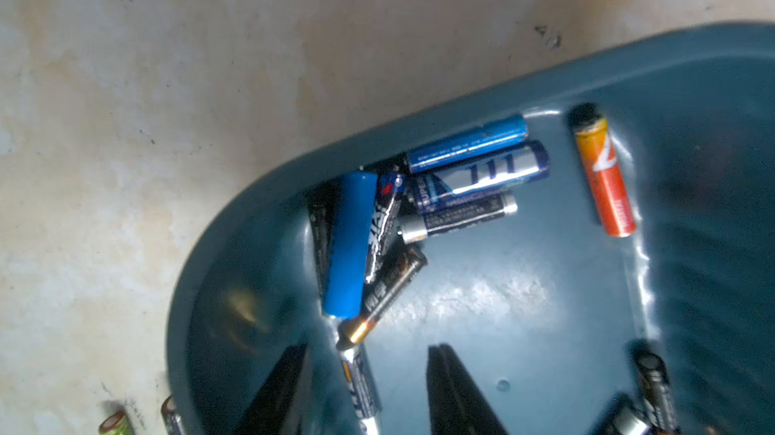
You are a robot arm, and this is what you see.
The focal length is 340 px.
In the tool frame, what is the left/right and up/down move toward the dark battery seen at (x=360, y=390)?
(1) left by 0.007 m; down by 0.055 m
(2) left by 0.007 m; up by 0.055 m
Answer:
(1)
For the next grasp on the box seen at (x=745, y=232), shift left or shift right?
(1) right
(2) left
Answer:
(1)
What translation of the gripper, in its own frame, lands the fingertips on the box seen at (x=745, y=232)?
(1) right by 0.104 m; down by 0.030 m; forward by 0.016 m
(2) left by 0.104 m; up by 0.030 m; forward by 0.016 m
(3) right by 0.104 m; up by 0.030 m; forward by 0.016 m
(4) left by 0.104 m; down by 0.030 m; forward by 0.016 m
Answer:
(3)
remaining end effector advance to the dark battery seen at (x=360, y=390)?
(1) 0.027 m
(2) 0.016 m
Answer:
(1)
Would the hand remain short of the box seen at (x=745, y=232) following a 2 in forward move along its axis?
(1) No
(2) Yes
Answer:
(1)
